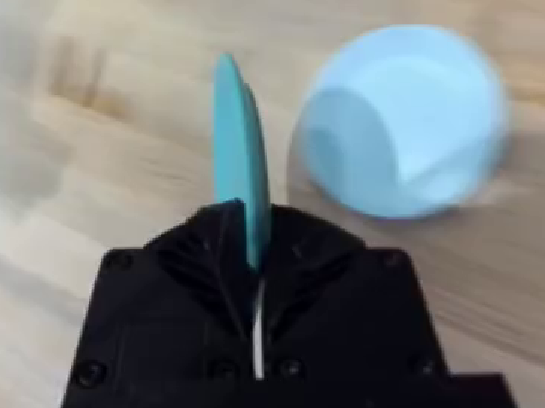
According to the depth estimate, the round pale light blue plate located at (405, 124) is thirty-two centimetres from the camera.
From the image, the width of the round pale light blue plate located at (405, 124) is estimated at twelve centimetres.
